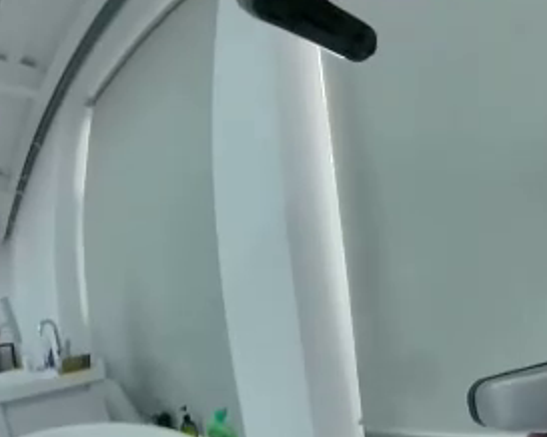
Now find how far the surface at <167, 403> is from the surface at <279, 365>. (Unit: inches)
31.4 in

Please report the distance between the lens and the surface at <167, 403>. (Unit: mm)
1017 mm

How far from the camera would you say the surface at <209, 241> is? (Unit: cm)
94.5 cm

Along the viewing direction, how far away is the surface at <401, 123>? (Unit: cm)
62.4 cm

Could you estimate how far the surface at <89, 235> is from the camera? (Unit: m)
1.667 m

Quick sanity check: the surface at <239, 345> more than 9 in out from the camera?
Yes

